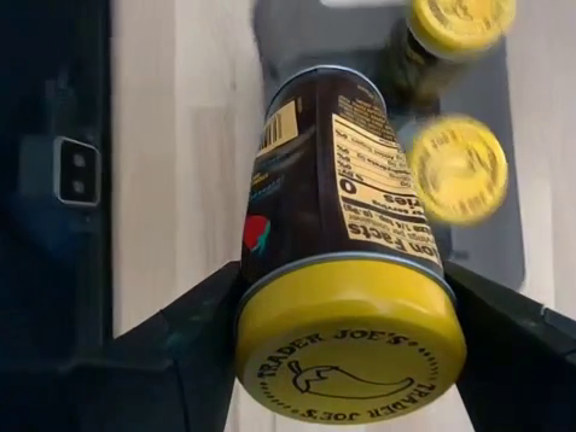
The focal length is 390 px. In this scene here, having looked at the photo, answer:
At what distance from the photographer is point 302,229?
8.0 centimetres

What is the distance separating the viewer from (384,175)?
0.099 metres

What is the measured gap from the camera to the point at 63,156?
27.7 cm

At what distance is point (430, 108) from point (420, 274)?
0.244m

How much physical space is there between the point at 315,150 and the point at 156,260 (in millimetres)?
231

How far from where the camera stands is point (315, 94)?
0.403 feet

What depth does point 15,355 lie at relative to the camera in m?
0.293

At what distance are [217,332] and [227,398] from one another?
0.067 ft

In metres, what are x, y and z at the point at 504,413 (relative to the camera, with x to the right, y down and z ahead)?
(0.040, 0.037, 0.072)

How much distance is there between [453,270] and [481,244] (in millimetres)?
216

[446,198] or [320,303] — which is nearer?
[320,303]

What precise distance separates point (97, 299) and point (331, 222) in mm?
270

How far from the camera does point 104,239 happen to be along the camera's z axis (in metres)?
0.295

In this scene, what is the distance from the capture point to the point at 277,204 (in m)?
0.091

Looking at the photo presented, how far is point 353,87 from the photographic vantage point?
0.430 feet

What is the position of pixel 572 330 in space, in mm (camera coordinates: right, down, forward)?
(50, 20, 67)

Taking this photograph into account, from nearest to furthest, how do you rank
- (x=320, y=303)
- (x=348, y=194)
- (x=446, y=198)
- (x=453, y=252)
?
(x=320, y=303) < (x=348, y=194) < (x=446, y=198) < (x=453, y=252)

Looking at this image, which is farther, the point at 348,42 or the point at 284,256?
the point at 348,42

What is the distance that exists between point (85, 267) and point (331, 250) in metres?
0.274

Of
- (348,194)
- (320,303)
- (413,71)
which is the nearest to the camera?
(320,303)

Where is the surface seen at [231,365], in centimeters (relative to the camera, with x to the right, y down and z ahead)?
(-1.2, 3.2, 8.5)

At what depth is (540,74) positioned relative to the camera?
0.935ft
